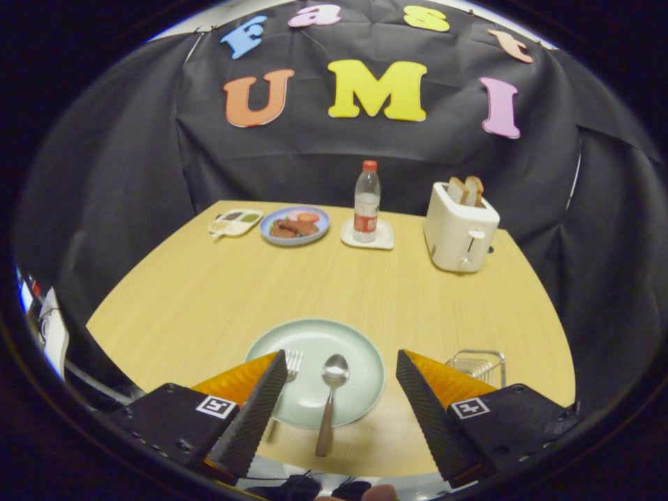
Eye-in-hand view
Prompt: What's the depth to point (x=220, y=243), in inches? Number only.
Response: 22.6

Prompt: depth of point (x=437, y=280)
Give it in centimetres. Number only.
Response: 44.2

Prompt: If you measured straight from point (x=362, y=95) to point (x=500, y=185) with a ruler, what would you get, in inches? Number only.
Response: 24.4

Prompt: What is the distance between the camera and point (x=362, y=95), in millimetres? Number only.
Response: 584

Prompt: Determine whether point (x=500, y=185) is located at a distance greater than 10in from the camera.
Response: Yes.

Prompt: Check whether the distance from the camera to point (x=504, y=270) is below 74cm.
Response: Yes.

